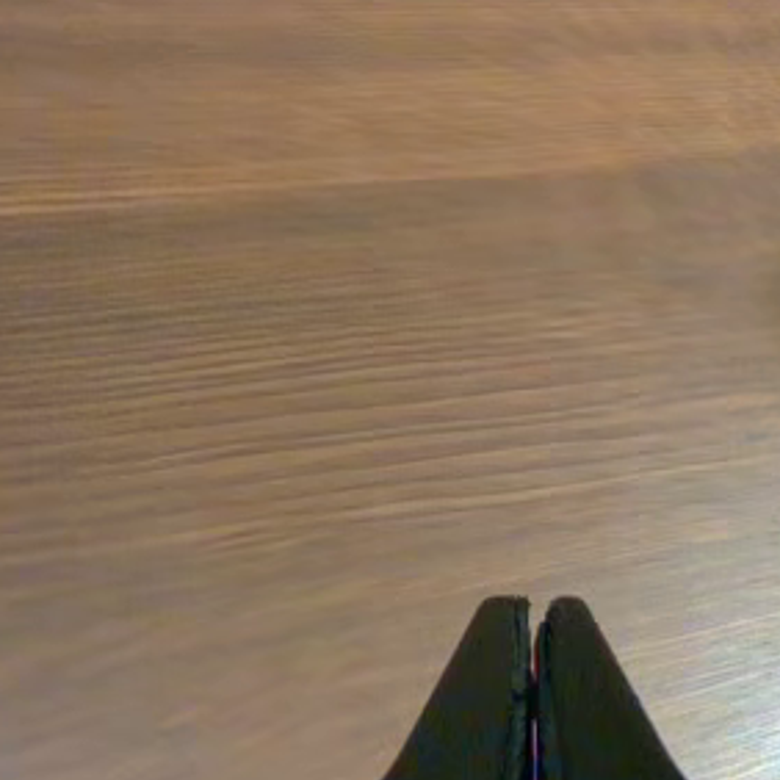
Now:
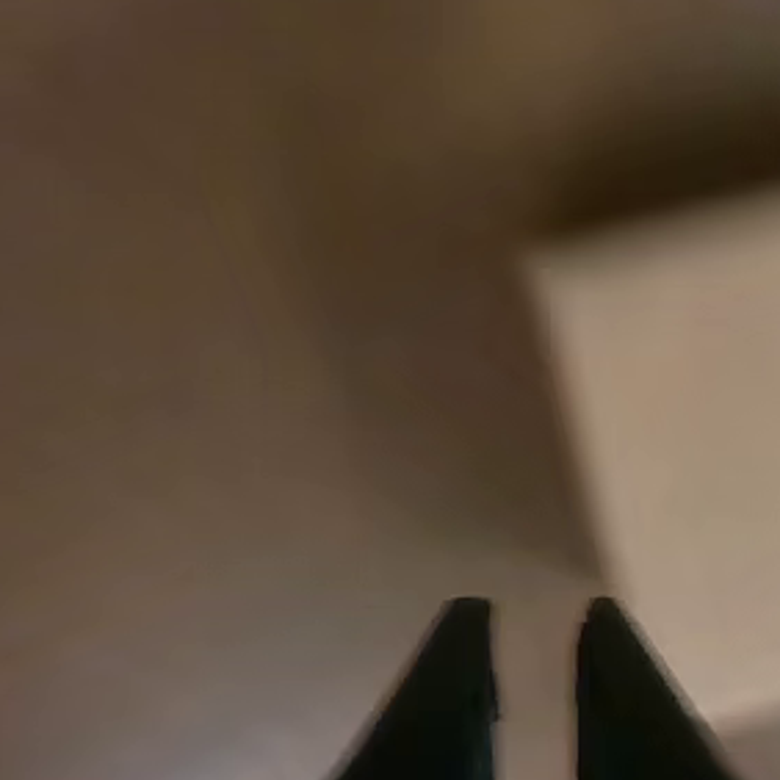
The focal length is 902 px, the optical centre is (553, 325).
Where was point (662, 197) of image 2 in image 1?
out of view
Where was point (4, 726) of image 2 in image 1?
out of view
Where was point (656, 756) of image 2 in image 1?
on the gripper
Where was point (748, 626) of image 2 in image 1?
out of view
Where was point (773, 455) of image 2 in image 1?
out of view
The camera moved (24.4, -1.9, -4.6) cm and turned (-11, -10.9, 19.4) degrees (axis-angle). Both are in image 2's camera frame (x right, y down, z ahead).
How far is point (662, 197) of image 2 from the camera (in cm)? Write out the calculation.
Same point in image 1: out of view, so can't triangulate
Depth by eye ≈ 34.1 cm
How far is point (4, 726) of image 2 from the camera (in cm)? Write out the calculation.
Same point in image 1: out of view, so can't triangulate
Depth by eye ≈ 33.9 cm
